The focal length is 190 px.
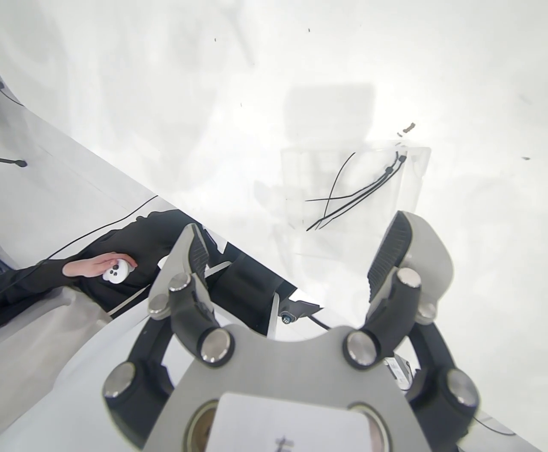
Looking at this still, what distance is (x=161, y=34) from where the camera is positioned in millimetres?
165

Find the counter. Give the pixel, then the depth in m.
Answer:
(171, 107), 0.191 m

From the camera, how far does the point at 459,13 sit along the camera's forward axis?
0.362ft

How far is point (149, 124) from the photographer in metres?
0.208

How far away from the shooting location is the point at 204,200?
231 millimetres

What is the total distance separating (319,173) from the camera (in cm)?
17.4

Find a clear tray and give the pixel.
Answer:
(422,166)

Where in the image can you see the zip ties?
(364,191)

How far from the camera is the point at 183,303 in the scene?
2.88 inches

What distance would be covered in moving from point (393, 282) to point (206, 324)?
0.233ft

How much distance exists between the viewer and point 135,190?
1.304 meters

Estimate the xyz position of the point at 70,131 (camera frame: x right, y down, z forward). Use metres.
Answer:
(-0.287, -0.104, 0.248)

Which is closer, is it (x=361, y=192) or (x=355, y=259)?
(x=361, y=192)

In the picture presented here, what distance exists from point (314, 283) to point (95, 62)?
335 millimetres

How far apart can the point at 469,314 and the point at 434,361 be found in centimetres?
18.2

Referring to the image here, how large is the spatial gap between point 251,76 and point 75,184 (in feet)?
6.815

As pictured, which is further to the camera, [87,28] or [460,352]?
[460,352]

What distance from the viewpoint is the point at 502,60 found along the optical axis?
113mm

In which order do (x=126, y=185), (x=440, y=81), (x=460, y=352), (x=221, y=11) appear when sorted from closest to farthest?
(x=440, y=81) → (x=221, y=11) → (x=460, y=352) → (x=126, y=185)

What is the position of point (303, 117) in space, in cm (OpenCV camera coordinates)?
(1.1, -7.8, 15.8)
